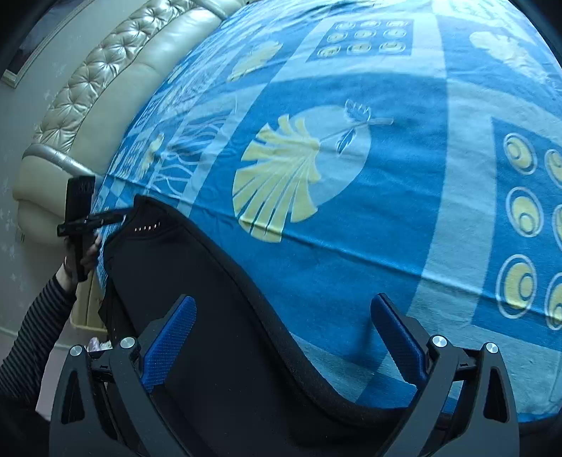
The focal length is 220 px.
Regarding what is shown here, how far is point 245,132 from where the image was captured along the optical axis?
213 millimetres

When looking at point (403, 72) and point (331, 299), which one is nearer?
point (331, 299)

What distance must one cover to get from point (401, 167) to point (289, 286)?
0.338 feet

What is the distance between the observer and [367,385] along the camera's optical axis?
0.287 feet

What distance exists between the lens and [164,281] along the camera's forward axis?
187 millimetres

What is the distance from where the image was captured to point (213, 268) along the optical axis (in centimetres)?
16.7

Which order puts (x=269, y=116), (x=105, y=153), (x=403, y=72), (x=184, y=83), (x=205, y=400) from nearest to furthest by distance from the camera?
(x=205, y=400) → (x=403, y=72) → (x=269, y=116) → (x=184, y=83) → (x=105, y=153)

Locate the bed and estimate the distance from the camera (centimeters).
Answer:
(352, 246), 12.0 centimeters

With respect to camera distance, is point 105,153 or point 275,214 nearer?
point 275,214

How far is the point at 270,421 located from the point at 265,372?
0.035m

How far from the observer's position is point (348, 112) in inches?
6.04

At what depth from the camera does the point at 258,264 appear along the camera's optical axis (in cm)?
14.9

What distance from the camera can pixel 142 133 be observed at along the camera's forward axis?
0.556m

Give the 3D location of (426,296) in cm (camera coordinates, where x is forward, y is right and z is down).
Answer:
(8.9, 7.4, 3.4)

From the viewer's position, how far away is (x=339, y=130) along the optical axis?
0.152 meters

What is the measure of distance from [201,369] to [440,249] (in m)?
0.175

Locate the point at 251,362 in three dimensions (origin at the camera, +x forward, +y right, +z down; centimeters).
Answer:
(12.1, -1.9, 8.6)

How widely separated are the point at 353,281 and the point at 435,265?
0.153ft
